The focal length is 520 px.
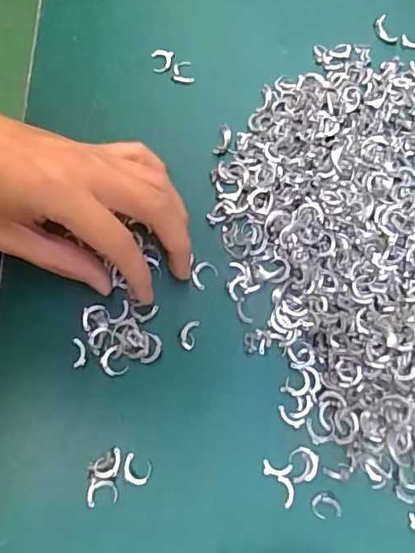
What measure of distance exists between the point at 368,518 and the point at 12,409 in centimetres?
18.6

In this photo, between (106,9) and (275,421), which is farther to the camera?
(106,9)

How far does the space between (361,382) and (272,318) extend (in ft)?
0.18

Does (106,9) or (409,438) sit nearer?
(409,438)

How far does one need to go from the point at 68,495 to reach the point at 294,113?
23.3 cm

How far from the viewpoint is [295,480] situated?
27.8 cm

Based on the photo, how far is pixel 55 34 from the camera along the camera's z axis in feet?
1.02

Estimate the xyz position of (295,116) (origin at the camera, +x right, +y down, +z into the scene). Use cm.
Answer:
(5.2, -9.5, 29.5)

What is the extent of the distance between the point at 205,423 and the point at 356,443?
76 millimetres

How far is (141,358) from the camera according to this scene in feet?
0.94

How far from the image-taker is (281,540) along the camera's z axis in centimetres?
27.6

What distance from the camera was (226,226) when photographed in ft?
0.96

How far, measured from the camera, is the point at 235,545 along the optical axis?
0.904 feet

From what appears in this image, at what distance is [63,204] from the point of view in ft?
0.75

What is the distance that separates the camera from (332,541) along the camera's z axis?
0.28 metres

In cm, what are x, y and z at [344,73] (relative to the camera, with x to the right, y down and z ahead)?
(8.3, -12.4, 29.8)

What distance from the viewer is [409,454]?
0.902 ft

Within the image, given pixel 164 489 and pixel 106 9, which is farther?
pixel 106 9

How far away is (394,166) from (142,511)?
0.22m

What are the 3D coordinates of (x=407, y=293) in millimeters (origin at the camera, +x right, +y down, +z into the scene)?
(106, 6, 281)

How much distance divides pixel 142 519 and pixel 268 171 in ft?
0.61
